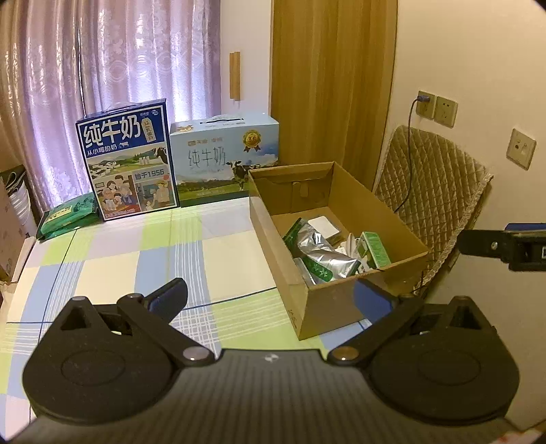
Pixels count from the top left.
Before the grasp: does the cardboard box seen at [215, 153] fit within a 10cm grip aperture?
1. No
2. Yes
1
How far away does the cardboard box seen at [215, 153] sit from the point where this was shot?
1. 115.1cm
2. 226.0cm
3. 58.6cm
3
